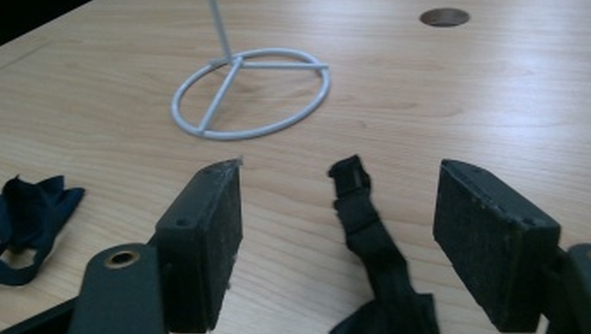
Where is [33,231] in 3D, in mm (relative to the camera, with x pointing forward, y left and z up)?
(231, 158, -39)

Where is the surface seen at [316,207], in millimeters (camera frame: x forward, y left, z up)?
(220, -12, -24)

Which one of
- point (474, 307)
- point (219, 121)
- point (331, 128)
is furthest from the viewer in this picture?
point (219, 121)

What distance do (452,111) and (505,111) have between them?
0.036 m

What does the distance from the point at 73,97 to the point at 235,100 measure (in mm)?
174

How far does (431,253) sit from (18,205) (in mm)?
242

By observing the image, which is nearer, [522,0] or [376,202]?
[376,202]

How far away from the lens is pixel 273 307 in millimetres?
179

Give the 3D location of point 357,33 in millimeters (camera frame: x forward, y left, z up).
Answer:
(381, -64, 136)

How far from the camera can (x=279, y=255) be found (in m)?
0.199

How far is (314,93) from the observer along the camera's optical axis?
307mm

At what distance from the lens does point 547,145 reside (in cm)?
22.7

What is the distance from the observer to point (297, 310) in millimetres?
176

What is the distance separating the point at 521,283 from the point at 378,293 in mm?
80

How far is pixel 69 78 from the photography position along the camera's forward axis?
40.5 centimetres

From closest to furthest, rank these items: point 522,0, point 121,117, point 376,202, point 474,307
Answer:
point 474,307, point 376,202, point 121,117, point 522,0

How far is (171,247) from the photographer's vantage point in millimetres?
70

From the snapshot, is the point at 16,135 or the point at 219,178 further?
the point at 16,135

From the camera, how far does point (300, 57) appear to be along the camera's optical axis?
0.355 m

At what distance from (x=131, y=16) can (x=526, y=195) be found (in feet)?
1.732

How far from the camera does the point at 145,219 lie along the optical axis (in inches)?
9.22

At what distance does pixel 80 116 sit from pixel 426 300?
326 mm

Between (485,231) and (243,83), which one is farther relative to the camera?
(243,83)
